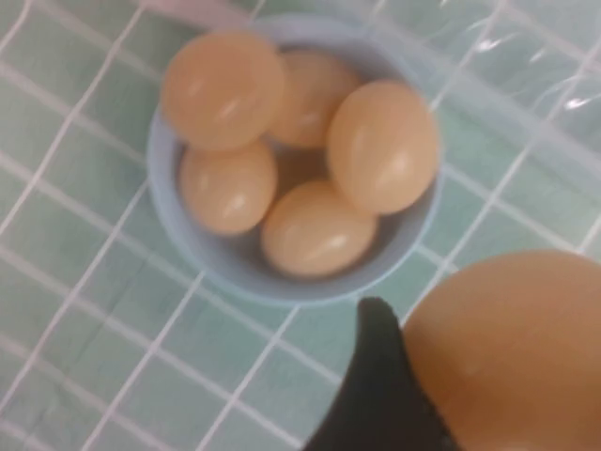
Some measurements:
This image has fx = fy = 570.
> Determine the distance from point <19, 402> to point <74, 102>. In centimeters, please. Use a full sentence.
Taking depth into account, point <19, 402> and point <74, 102> are 15.5 centimetres apart.
> If I'm looking through this camera, how far away is point <288, 188>? In centimeters, please. Tell me briefly.
The photo places point <288, 188> at a depth of 26.5 centimetres.
> Along the viewing direction, how far away is point <206, 435>? In centimeters, please. Tell me briefly.
From the lens, point <206, 435> is about 28.9 centimetres away.
> Roughly how far is point <69, 395> from point <206, 435> in the actual scene? In centimeters, please. Tell me briefly.
The distance from point <69, 395> to point <206, 435> is 7.3 centimetres.
